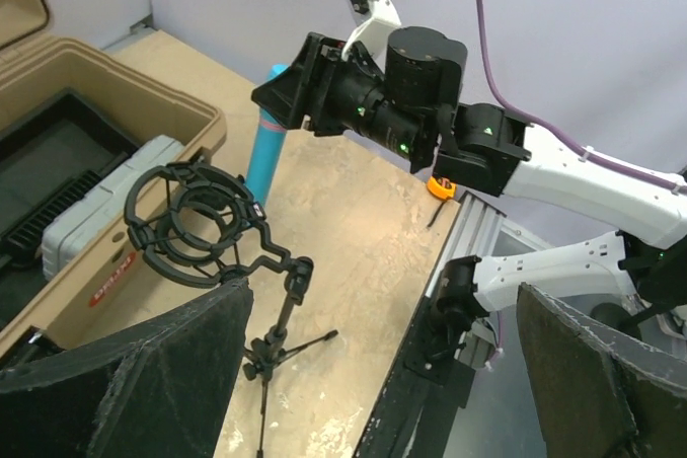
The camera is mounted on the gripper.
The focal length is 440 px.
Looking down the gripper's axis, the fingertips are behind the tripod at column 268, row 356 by 13.6 centimeters.
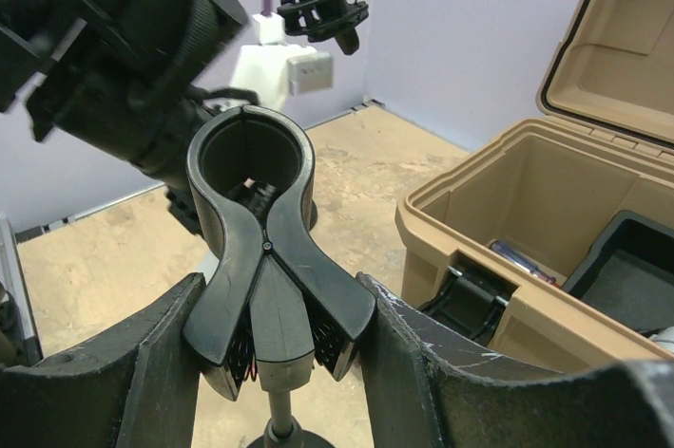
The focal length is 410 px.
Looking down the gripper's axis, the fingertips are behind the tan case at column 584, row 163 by 25.2 centimeters.
